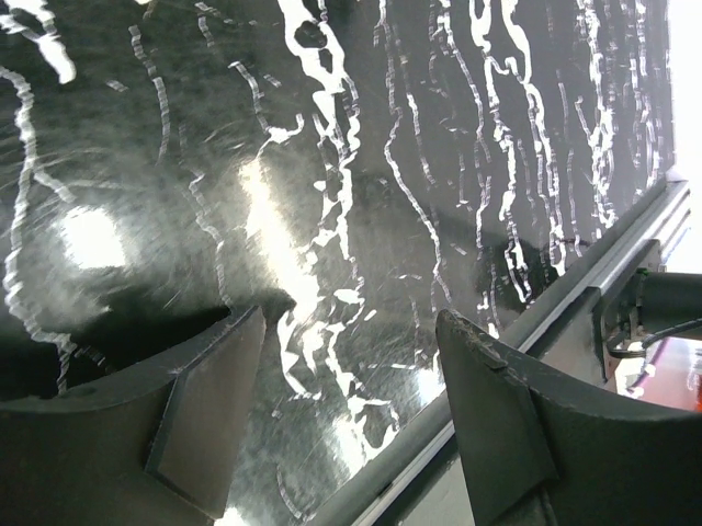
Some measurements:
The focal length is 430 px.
The z-distance from the camera to pixel (419, 273) is 0.215 m.
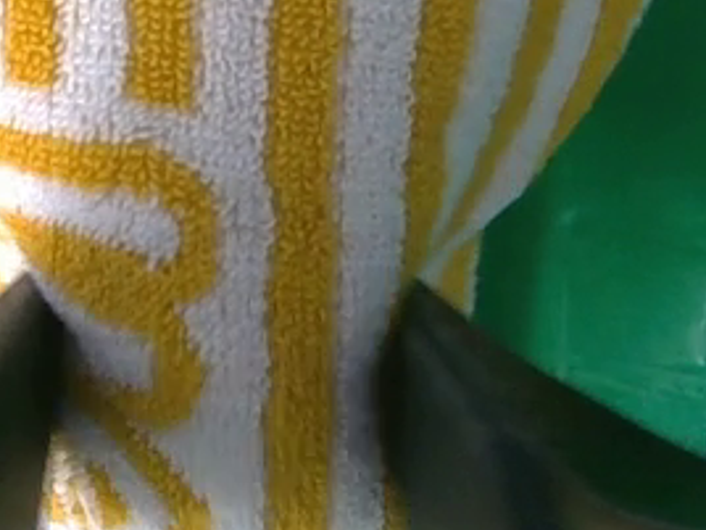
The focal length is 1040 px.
The z-distance from the camera to pixel (475, 515) is 0.092 m.
